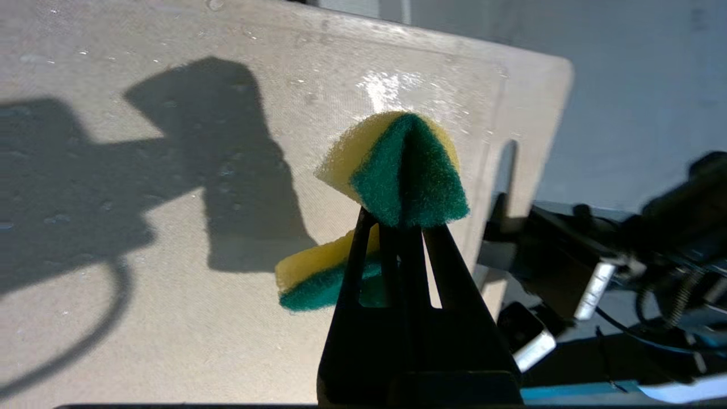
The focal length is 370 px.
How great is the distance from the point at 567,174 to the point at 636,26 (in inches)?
7.91

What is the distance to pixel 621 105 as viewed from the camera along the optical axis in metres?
0.49

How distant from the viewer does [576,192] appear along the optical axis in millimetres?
555

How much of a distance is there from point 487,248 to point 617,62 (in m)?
0.39

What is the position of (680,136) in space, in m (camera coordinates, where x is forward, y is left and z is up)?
(0.472, -0.407, 0.097)

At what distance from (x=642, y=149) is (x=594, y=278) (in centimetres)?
37.9

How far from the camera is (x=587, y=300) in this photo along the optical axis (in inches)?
9.15

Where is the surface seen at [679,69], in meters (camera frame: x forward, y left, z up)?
(0.449, -0.385, 0.173)

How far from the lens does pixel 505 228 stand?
251mm

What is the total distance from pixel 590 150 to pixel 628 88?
8.9 centimetres

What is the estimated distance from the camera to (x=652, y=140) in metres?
0.49

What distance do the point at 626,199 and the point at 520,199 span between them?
395 millimetres

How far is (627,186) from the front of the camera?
0.52 metres

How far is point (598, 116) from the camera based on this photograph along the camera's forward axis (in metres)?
0.51

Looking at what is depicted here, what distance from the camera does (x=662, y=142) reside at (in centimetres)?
48.3

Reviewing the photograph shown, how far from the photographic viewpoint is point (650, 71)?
0.46 m

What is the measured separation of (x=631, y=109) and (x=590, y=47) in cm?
9.8

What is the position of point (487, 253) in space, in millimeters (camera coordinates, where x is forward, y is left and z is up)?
(255, -85, -29)
